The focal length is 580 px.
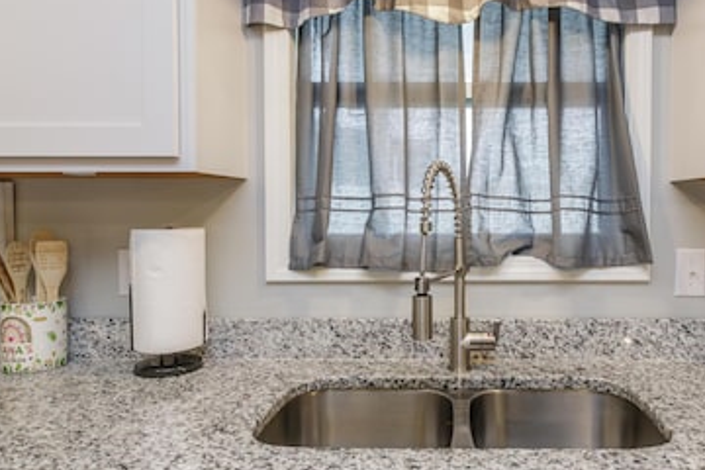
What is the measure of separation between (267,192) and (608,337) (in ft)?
3.07

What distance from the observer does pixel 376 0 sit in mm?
1399

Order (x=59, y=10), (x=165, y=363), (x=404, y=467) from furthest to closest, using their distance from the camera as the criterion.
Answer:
(x=165, y=363), (x=59, y=10), (x=404, y=467)

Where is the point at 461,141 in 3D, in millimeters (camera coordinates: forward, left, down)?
(1431, -280, -236)

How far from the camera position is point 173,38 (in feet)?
3.93

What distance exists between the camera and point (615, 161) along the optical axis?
1336 millimetres

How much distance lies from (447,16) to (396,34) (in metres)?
0.14

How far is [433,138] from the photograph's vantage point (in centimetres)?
144

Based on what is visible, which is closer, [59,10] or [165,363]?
[59,10]

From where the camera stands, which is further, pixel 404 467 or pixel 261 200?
pixel 261 200

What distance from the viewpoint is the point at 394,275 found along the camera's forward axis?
148 cm

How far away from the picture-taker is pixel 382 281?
149 cm

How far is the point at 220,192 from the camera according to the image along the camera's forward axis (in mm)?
1551

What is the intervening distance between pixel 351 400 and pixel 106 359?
63 centimetres

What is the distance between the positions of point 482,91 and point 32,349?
1210mm

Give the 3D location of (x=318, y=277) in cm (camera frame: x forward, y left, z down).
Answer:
(151, 8, 11)

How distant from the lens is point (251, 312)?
1554 millimetres

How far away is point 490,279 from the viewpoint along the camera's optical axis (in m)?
1.44

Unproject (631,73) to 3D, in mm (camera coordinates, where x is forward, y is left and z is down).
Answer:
(1345, -703, -408)

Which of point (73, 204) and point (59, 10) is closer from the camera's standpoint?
point (59, 10)

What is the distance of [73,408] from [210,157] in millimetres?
545

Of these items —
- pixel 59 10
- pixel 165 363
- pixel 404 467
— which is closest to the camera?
pixel 404 467

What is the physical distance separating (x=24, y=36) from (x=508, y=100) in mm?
1026
